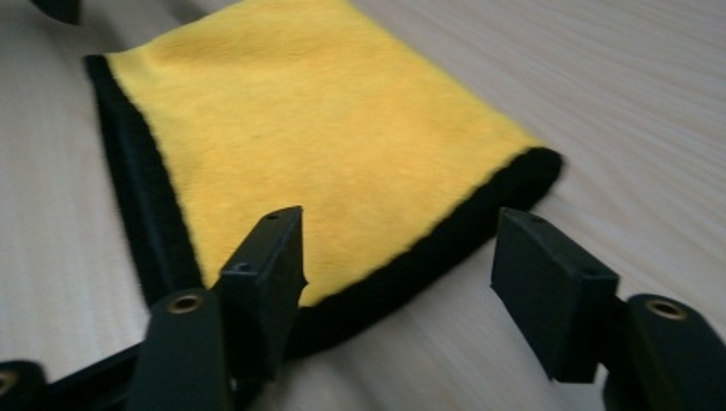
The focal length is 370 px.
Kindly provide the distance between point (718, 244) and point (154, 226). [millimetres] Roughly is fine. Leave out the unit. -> 228
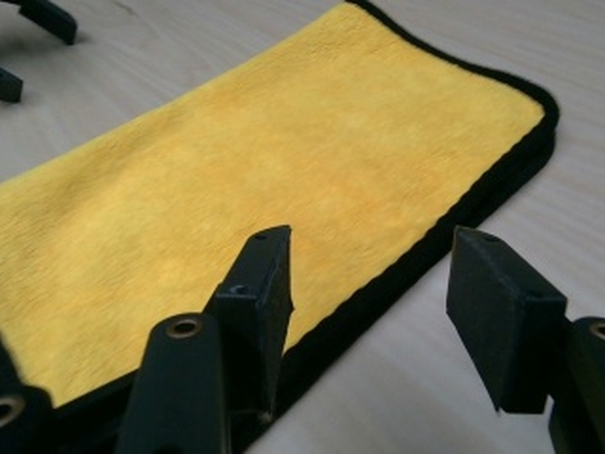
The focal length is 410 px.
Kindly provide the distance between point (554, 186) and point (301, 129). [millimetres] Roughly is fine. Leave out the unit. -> 140
